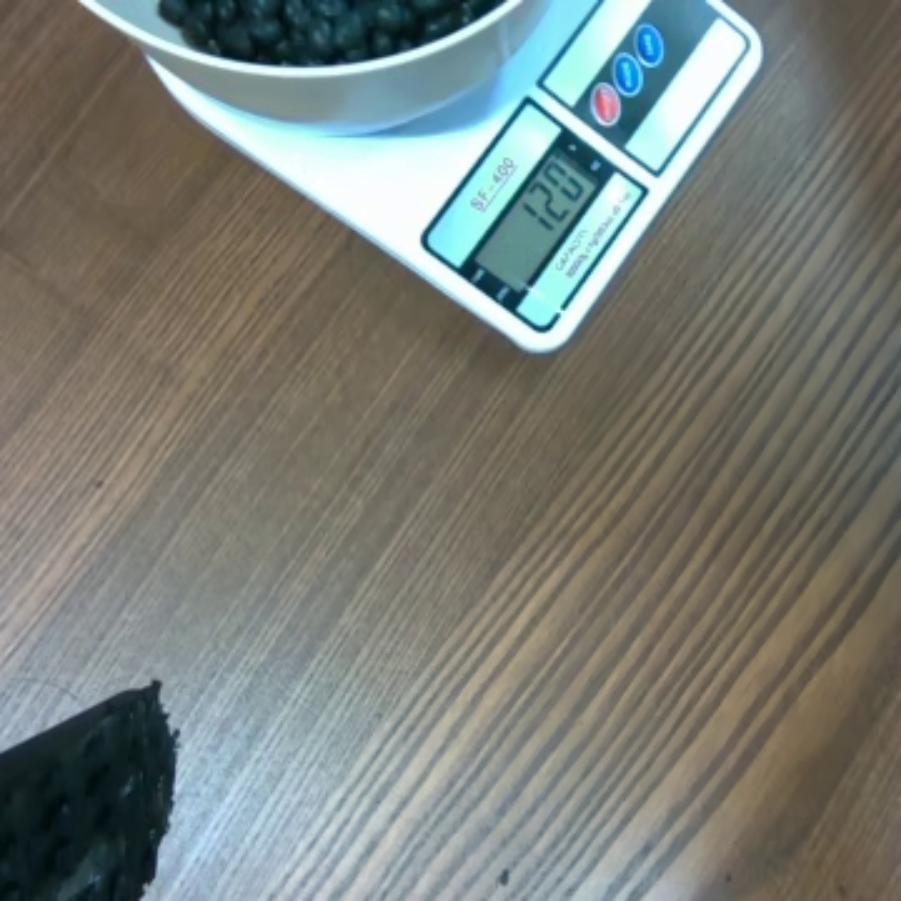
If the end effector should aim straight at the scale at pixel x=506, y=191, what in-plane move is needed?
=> Left: 0.022 meters, up: 0.029 meters
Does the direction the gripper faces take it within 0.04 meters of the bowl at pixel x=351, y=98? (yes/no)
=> No
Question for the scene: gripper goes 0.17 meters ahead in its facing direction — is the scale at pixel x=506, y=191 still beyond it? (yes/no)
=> Yes
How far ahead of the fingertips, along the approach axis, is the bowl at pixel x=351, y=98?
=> 0.166 meters
